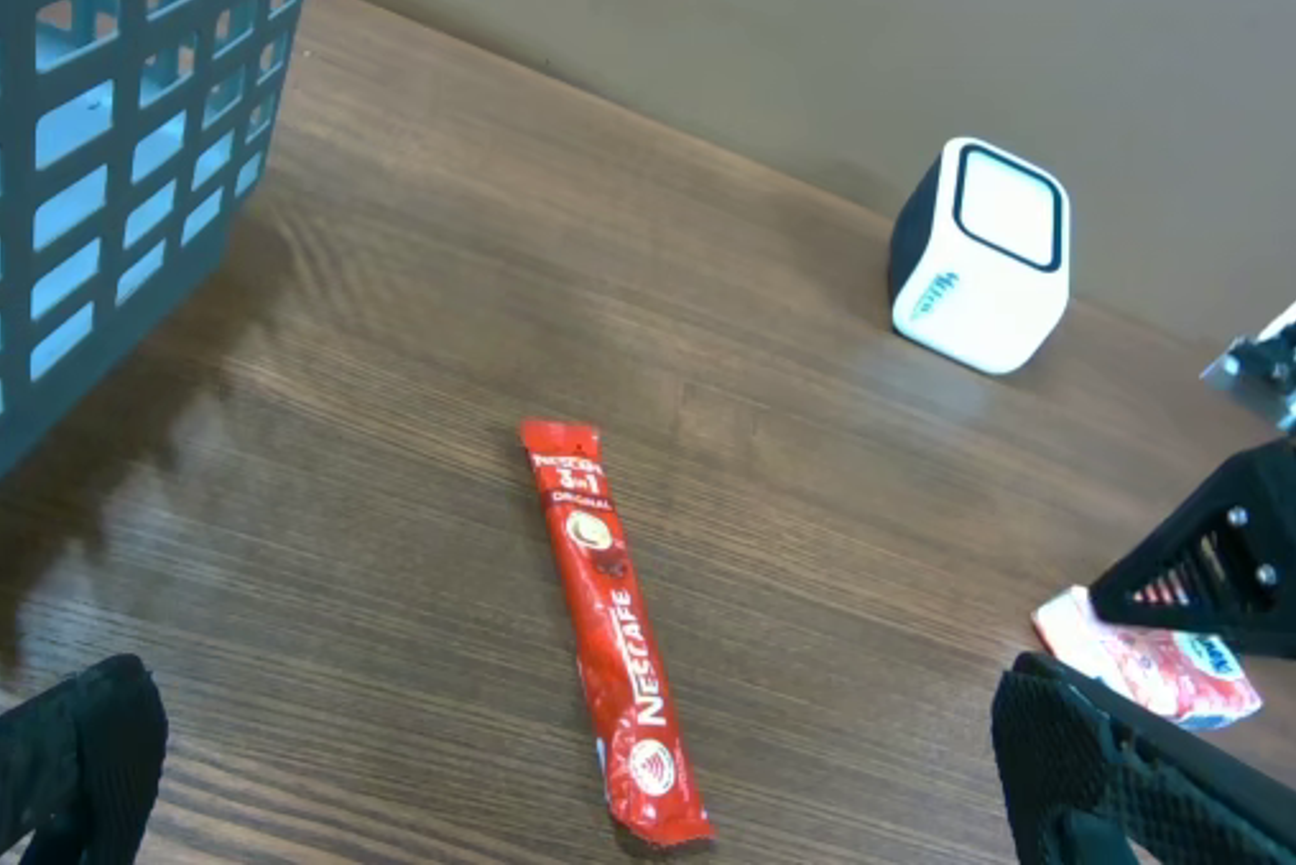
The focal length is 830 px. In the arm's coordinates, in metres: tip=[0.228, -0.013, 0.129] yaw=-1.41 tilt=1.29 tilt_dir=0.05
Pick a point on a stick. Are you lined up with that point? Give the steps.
Stick: pixel (611, 621)
Where the gripper would land, going straight down: below the picture
Gap right in the picture: about 0.056 m
Gap up in the picture: about 0.100 m
Picture right, in the arm's axes = (cos(yaw), sin(yaw)) = (cos(-1.41), sin(-1.41)) = (0.160, -0.987)
Picture up, in the arm's axes = (-sin(yaw), cos(yaw)) = (0.987, 0.160)
Move = gap right * picture right + gap up * picture up = 0.056 * (0.160, -0.987) + 0.100 * (0.987, 0.160) = (0.108, -0.039) m
Target = tip + move = (0.228, -0.013) + (0.108, -0.039) = (0.336, -0.052) m
Length of the move = sqrt(0.108^2 + (-0.039)^2) = 0.115 m
Lined up (within 0.02 m)? 0.115 >= 0.02, so no
